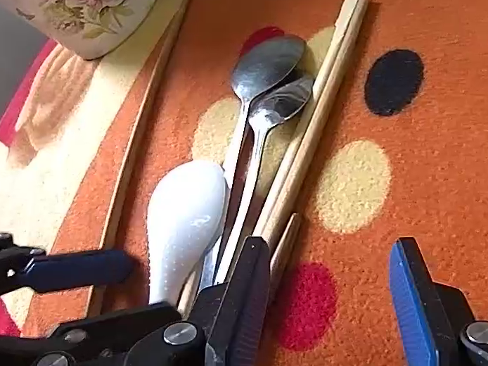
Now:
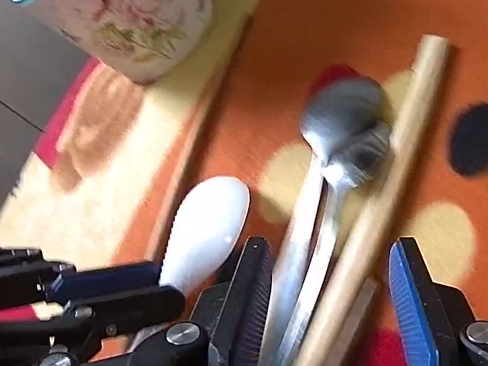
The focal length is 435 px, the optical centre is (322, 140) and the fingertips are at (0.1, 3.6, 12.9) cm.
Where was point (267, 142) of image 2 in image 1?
[202, 100]
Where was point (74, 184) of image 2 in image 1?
[30, 158]
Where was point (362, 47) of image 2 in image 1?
[289, 10]
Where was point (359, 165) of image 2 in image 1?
[281, 111]
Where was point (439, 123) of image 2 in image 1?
[357, 70]
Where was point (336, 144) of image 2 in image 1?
[260, 94]
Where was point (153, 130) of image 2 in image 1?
[102, 101]
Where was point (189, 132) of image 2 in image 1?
[136, 101]
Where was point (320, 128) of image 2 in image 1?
[247, 82]
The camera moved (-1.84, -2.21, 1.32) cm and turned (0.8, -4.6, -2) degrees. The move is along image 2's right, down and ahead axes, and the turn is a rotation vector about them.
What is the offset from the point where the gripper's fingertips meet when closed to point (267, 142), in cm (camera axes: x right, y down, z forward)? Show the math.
In image 1: (202, 100)
Lens distortion: small
Corrected for the turn = (202, 100) rotated by (-0.8, 4.6, 2) degrees = (240, 103)
Disparity in y = 103 - 142 = -39 px
Pixels from centre = 103 - 140 = -37 px
Depth = (focal length * move down - pixels from centre * move ahead) / disparity = (435 * (-2.21) - (-37) * 1.32) / (-39) = (-961.35 - (-48.84)) / (-39) = -912.51 / (-39) = 23.4 cm
Right of the camera = (x - centre x) * depth / focal length = (267 - 322) * 23.4 / 435 = -3.0 cm
Down from the camera = (y - centre y) * depth / focal length = (142 - 140) * 23.4 / 435 = 0.1 cm
Offset = (right, down, depth) - fingertips = (-3.0, 0.1, 23.4) - (0.1, 3.6, 12.9) = (-3.1, -3.5, 10.5) cm
Between the fingers? no
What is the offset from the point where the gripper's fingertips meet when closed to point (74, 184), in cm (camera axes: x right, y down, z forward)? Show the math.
In image 1: (30, 158)
Lens distortion: too large to triangulate
Estimated depth ~ 27.9 cm
Right of the camera ~ -18.1 cm
Down from the camera ~ 3.1 cm
Offset = (right, down, depth) - fingertips = (-18.1, 3.1, 27.9) - (0.1, 3.6, 12.9) = (-18.2, -0.5, 15.0) cm
Between the fingers? no
